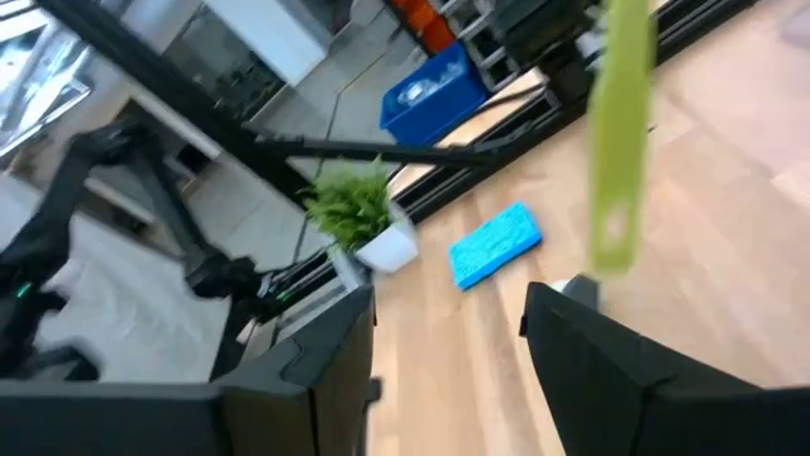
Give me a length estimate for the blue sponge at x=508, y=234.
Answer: 10.5 centimeters
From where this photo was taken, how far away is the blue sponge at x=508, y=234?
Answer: 43.9 centimeters
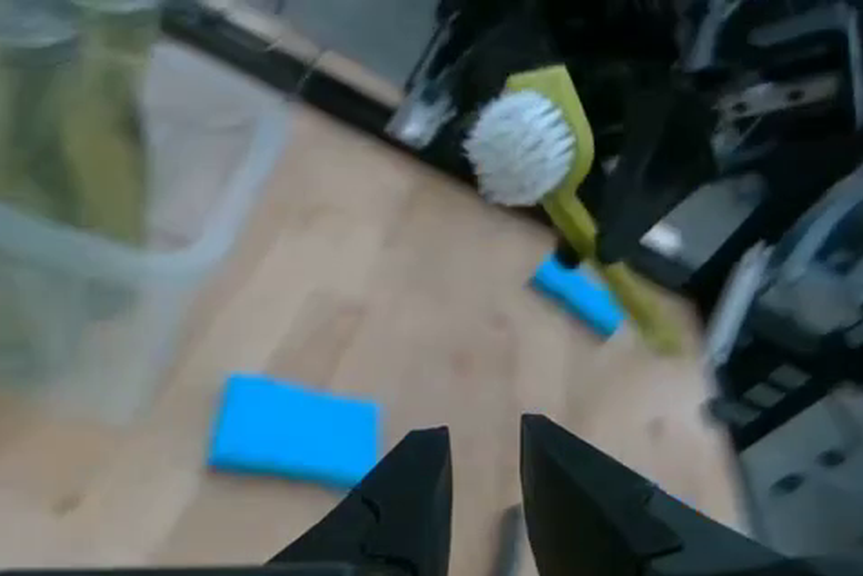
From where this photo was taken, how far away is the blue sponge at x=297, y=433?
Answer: 36.3 centimeters
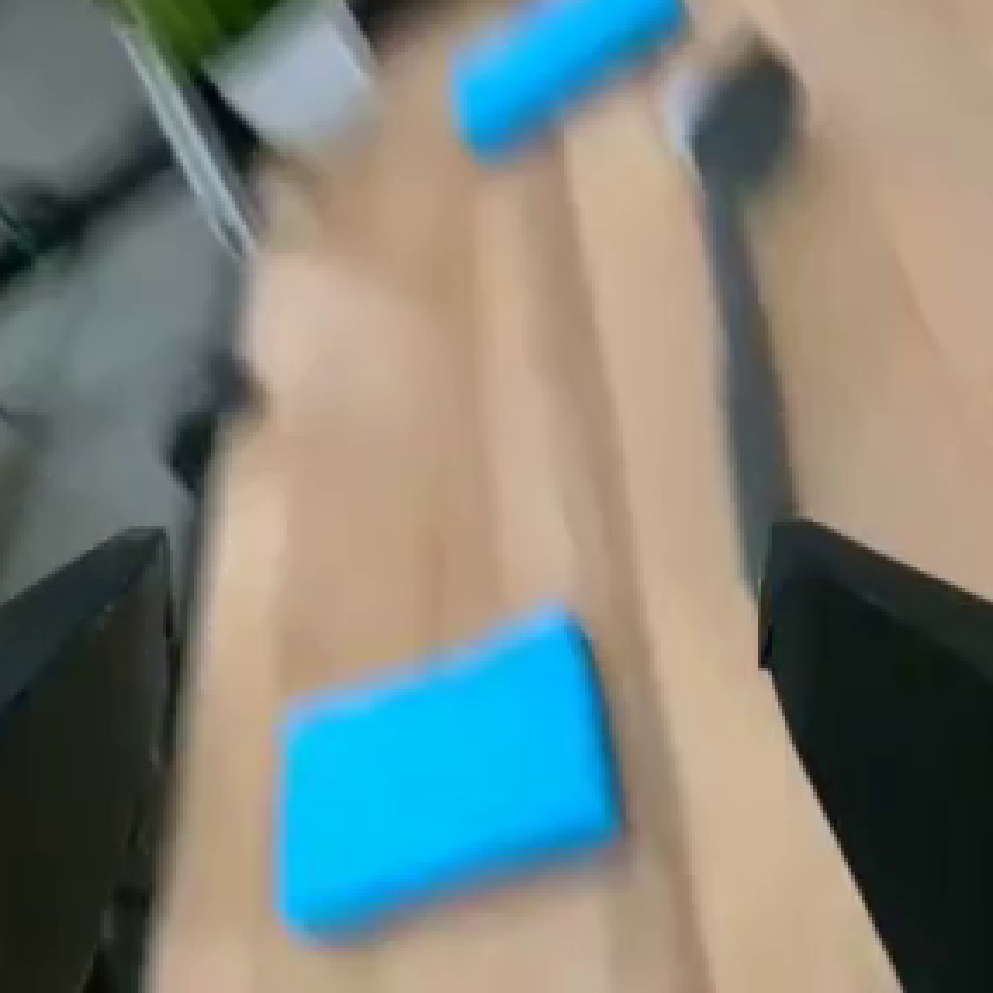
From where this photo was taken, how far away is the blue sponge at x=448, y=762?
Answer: 30.5 centimeters
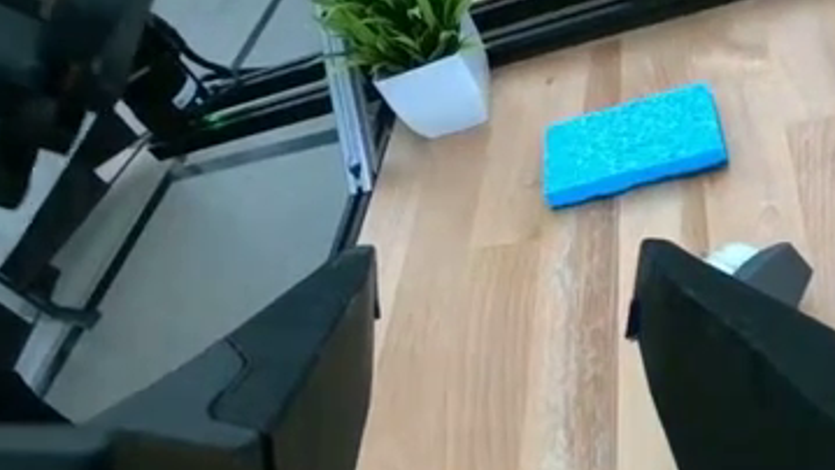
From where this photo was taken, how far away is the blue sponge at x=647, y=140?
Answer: 43.6 centimeters
